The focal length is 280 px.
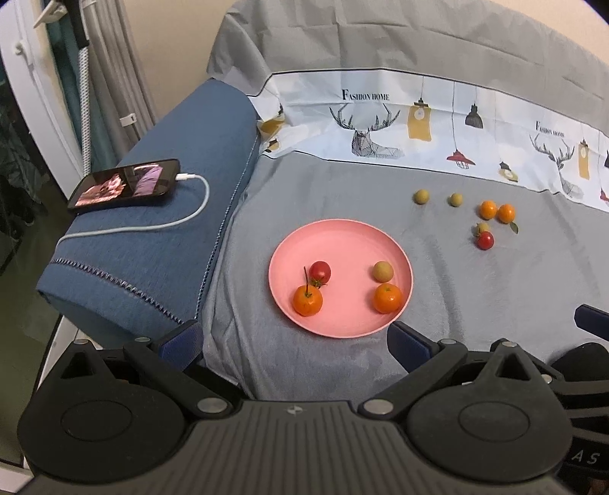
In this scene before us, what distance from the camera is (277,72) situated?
1.956 ft

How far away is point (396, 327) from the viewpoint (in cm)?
12.9

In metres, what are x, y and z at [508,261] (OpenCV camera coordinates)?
(0.369, 0.012, 0.396)

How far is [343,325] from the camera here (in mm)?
355

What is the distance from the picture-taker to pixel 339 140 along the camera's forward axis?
2.120 feet

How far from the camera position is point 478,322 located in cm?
33.5

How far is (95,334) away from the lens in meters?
0.269

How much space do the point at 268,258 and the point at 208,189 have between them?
5.76 inches

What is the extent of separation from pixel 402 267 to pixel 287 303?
17.2cm

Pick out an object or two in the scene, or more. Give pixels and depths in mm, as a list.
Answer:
- yellow-green fruit (382, 271): 387 mm
- cherry tomato (319, 271): 385 mm
- pink plate (343, 243): 437 mm

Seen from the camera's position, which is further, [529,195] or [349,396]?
[529,195]

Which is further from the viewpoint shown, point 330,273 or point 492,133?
point 492,133

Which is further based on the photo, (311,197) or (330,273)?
(311,197)

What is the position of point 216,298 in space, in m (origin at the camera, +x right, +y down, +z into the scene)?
(-0.110, 0.059, 0.372)

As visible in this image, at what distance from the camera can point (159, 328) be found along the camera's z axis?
0.853ft

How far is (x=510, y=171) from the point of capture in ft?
1.826

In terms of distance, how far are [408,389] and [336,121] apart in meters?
0.731

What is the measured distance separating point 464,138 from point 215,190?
64.6cm
